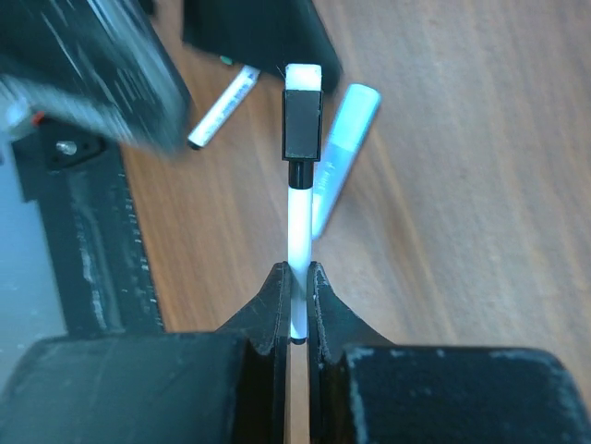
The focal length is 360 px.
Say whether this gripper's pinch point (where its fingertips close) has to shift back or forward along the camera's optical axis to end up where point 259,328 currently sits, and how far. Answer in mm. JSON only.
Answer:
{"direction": "back", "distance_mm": 67}

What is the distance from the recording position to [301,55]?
0.427 feet

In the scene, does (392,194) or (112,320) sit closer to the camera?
(392,194)

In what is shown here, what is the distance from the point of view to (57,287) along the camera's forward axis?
0.363 meters

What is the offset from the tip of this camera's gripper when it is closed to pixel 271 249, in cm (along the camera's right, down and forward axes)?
(-2.5, 0.0, 15.1)

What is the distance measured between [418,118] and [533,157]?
8.1 centimetres

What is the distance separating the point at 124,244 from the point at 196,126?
131 millimetres

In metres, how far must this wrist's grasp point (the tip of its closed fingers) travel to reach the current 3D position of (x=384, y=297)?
0.144

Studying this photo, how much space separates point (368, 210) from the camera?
0.905 ft

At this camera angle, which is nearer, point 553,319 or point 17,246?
point 553,319

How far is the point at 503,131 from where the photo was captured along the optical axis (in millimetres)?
247

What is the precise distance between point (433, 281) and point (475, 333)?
0.150ft

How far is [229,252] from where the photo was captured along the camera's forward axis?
1.024 feet

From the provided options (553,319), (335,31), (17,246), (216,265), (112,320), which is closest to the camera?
(553,319)

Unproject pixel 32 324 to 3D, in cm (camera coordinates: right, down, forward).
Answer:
(-28.3, 10.1, 37.5)

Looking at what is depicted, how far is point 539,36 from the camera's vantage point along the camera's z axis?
23.9cm

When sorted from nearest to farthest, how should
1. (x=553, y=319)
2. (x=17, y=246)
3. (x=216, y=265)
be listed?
(x=553, y=319) → (x=216, y=265) → (x=17, y=246)

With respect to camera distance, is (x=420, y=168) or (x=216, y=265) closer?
(x=420, y=168)

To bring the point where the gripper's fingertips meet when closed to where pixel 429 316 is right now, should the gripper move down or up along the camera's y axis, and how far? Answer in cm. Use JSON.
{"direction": "down", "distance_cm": 4.7}

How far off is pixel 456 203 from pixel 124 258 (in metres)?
0.294

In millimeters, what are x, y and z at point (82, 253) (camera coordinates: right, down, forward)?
(-216, 26, 353)

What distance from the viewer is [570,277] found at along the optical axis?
238 millimetres

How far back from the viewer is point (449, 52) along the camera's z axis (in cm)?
25.6

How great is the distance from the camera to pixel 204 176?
317 millimetres

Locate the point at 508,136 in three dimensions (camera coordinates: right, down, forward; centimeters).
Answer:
(14.1, -6.3, 24.7)

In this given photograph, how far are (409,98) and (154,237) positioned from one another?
24.8cm

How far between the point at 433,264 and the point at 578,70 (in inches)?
6.17
